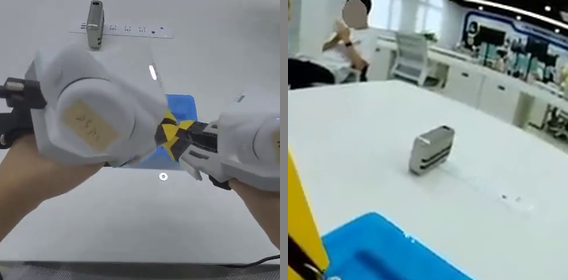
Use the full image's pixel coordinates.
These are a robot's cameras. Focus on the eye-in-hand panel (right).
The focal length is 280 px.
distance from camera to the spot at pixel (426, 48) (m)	2.59
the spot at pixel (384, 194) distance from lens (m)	0.41
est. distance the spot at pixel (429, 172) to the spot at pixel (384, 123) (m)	0.22
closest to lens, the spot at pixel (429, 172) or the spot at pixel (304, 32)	spot at pixel (429, 172)
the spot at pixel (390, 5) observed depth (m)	4.75
